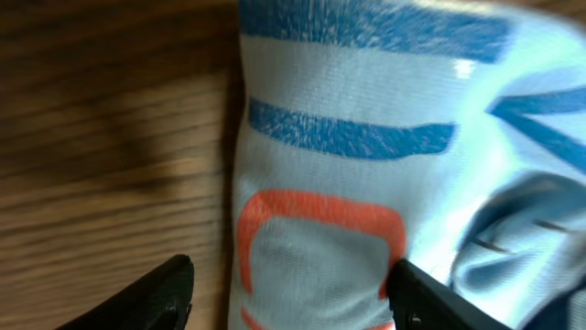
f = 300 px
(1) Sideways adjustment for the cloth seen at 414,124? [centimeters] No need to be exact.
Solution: right: 3
